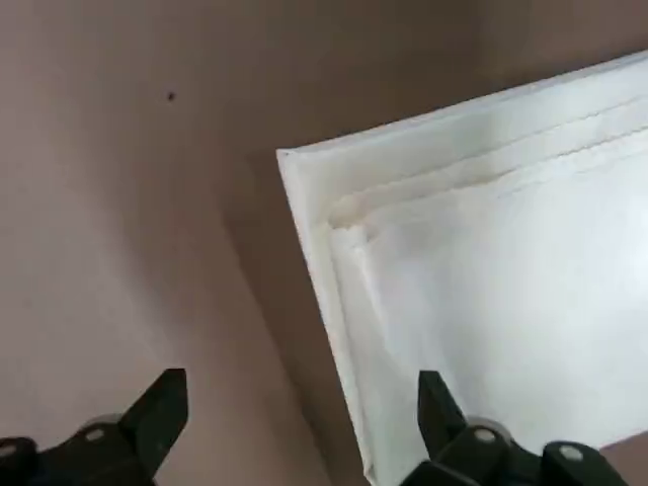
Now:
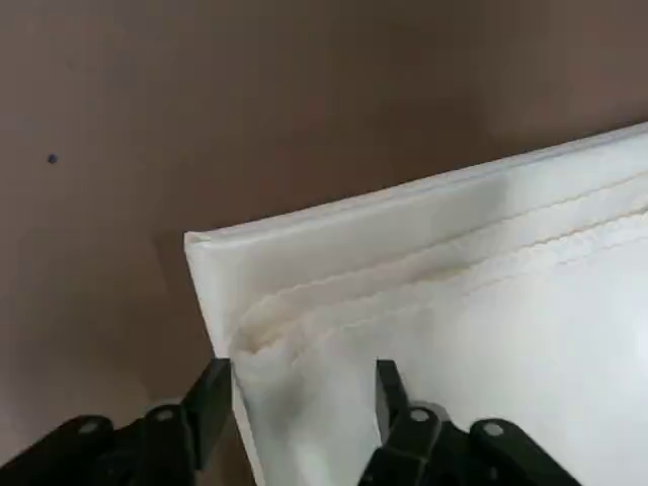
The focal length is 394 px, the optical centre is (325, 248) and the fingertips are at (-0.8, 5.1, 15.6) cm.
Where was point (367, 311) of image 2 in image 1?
[422, 209]
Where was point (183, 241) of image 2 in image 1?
[275, 156]
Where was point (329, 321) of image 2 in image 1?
[392, 217]
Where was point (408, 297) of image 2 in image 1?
[456, 198]
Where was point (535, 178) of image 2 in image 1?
[555, 100]
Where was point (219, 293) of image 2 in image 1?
[305, 196]
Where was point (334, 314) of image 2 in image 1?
[396, 211]
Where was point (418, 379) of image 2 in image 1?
[468, 267]
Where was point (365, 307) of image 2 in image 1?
[420, 205]
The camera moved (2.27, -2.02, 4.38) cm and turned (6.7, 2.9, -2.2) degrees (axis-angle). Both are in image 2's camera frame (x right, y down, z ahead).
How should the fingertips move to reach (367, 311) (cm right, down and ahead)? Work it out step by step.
In image 1: (422, 209)
Lens distortion: small
Corrected for the turn = (422, 209) rotated by (-6.7, -2.9, 2.2) degrees = (401, 259)
Parallax in y = 259 − 311 = -52 px
Pixels from centre = 259 − 248 = 11 px
Depth = (focal length × move down − pixels from centre × move ahead) / parallax = (394 × (-2.02) − 11 × 4.38) / (-52) = (-795.88 − 48.18) / (-52) = -844.06 / (-52) = 16.2 cm
Right of the camera = (x − centre x) × depth / focal length = (367 − 325) × 16.2 / 394 = 1.7 cm
Down from the camera = (y − centre y) × depth / focal length = (311 − 248) × 16.2 / 394 = 2.6 cm
From the fingertips = (right, down, depth) − fingertips = (1.7, 2.6, 16.2) − (-0.8, 5.1, 15.6) = (2.5, -2.5, 0.6) cm
Is that point where the fingertips would close? no
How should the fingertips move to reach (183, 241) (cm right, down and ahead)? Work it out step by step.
In image 1: (275, 156)
Lens distortion: small
Corrected for the turn = (275, 156) rotated by (-6.7, -2.9, 2.2) degrees = (258, 201)
Parallax in x = 258 − 183 = 75 px
Pixels from centre = 258 − 325 = -67 px
Depth = (focal length × move right − pixels from centre × move ahead) / parallax = (394 × 2.27 − (-67) × 4.38) / 75 = (894.38 − (-293.46)) / 75 = 1187.84 / 75 = 15.8 cm
Right of the camera = (x − centre x) × depth / focal length = (183 − 325) × 15.8 / 394 = -5.7 cm
Down from the camera = (y − centre y) × depth / focal length = (241 − 248) × 15.8 / 394 = -0.3 cm
From the fingertips = (right, down, depth) − fingertips = (-5.7, -0.3, 15.8) − (-0.8, 5.1, 15.6) = (-4.9, -5.4, 0.2) cm
Is that point where the fingertips would close? no
